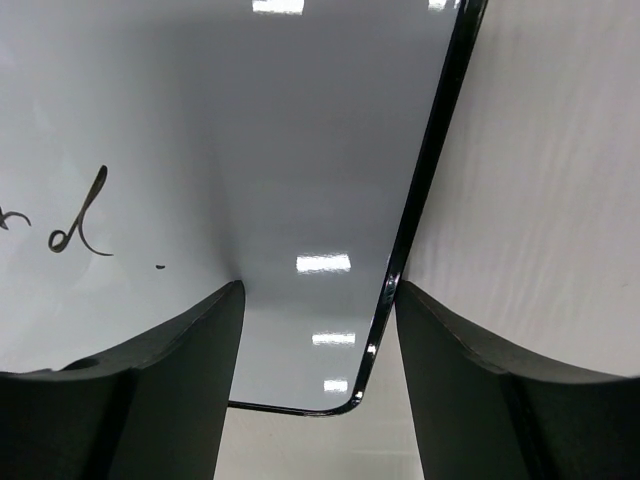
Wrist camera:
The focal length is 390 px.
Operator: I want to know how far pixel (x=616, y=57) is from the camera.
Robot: 8.9 centimeters
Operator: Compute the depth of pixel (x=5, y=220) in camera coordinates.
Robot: 14.1 centimeters
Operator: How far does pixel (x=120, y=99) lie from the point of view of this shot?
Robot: 11.2 centimeters
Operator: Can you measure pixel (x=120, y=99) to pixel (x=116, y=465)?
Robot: 9.6 centimeters
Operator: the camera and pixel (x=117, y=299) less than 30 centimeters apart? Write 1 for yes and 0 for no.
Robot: 1
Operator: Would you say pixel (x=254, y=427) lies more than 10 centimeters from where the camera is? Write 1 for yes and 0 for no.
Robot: 1
